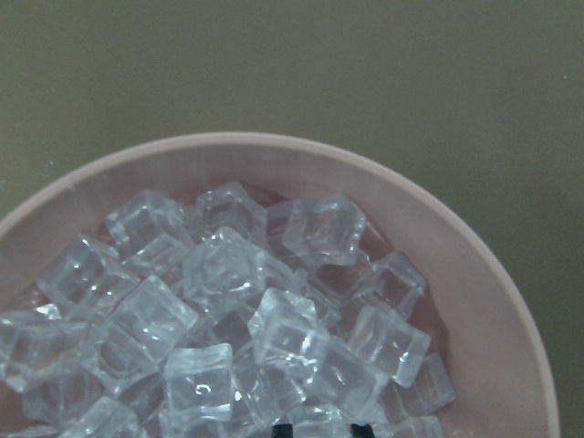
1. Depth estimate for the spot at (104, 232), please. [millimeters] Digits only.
165
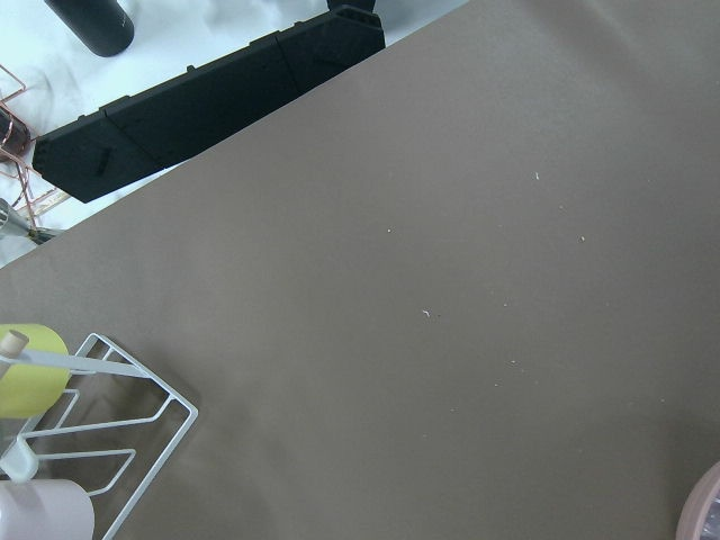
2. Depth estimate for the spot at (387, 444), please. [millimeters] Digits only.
445
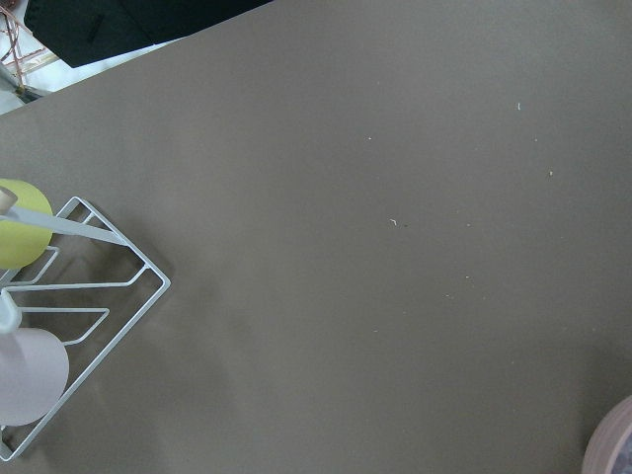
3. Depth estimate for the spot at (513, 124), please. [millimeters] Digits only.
442
